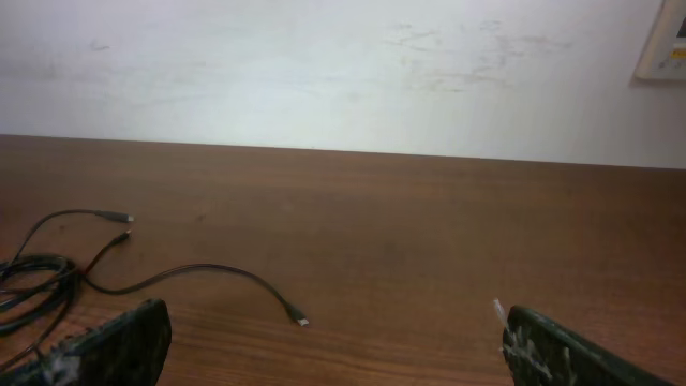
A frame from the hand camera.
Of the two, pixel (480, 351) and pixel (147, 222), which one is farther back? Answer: pixel (147, 222)
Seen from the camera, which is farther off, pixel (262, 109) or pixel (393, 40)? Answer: pixel (262, 109)
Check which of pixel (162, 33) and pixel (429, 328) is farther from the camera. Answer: pixel (162, 33)
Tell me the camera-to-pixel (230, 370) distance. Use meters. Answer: 0.26
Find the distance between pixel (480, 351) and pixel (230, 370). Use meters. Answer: 0.20
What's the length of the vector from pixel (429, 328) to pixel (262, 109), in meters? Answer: 0.47
